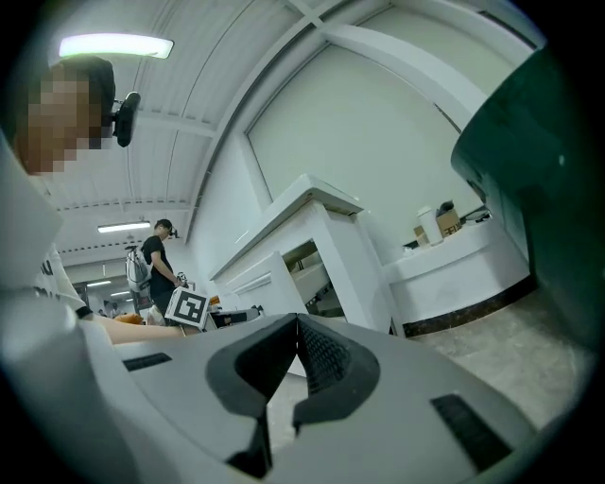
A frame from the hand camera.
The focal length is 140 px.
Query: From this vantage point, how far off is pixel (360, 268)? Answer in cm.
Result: 47.9 cm, roughly.
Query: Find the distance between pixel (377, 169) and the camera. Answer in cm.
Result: Maybe 78.2 cm.
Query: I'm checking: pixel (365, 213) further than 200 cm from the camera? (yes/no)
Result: No.
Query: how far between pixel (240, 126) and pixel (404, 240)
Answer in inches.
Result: Around 86.9 in, point to point.
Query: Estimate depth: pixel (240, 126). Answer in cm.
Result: Close to 149.1 cm.
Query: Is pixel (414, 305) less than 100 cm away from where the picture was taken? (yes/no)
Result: Yes.
